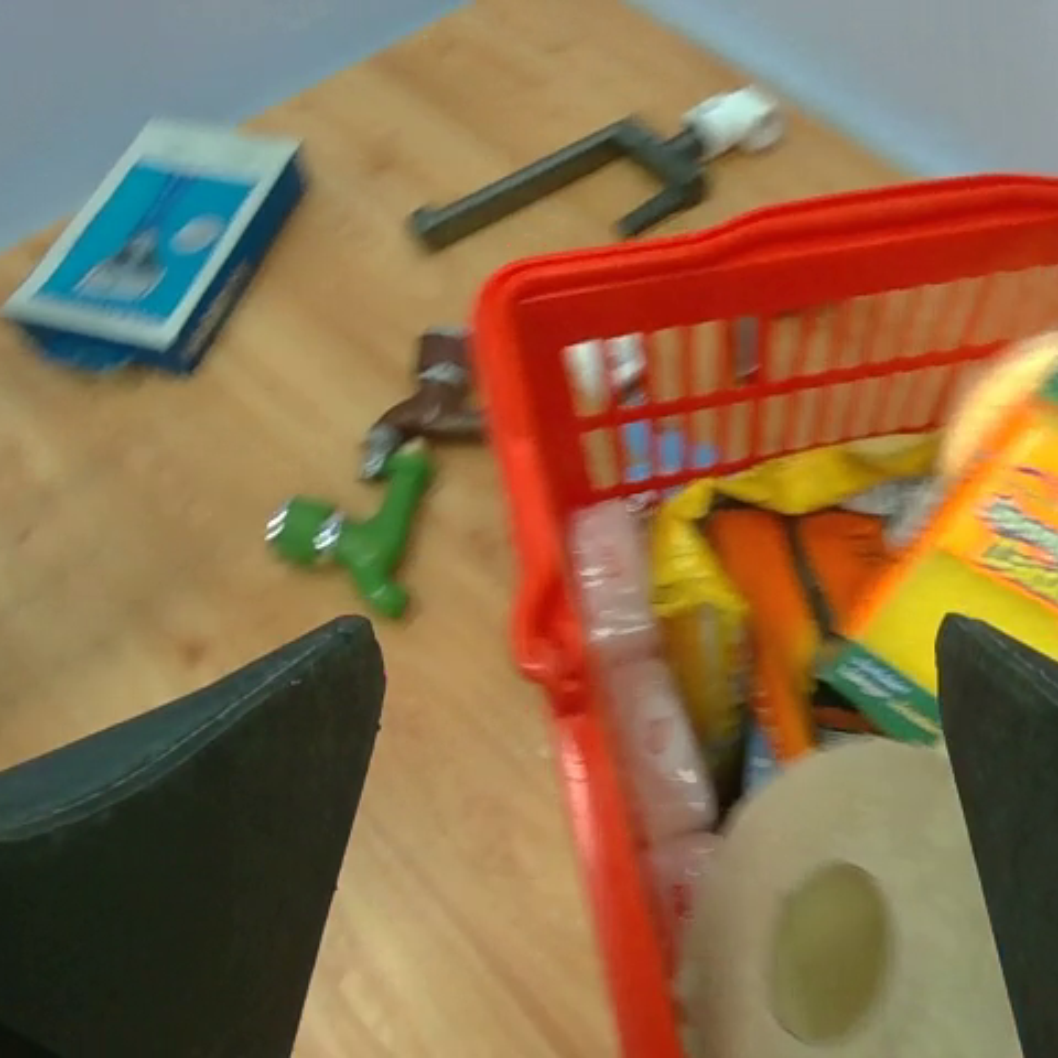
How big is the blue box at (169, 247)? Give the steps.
Real span ~ 18.9 cm
Endpoints: (75, 367), (257, 137)
Span in pixels = sqrt((257 - 75)**2 + (367 - 137)**2) = 293 px
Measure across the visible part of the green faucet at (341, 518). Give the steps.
Real span ~ 7.1 cm
Endpoints: (282, 508), (408, 530)
Span in pixels = sqrt((408 - 282)**2 + (530 - 508)**2) = 128 px
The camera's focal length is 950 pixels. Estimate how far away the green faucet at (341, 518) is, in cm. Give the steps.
Distance from the camera = focal length * real span / span in pixels = 950 * 7.1 / 128 = 52.7 cm
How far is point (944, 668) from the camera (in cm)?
14.5
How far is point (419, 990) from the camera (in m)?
0.42
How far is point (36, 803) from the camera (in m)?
0.08
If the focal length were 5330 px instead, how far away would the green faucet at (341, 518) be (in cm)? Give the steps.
Distance from the camera = focal length * real span / span in pixels = 5330 * 7.1 / 128 = 295.6 cm
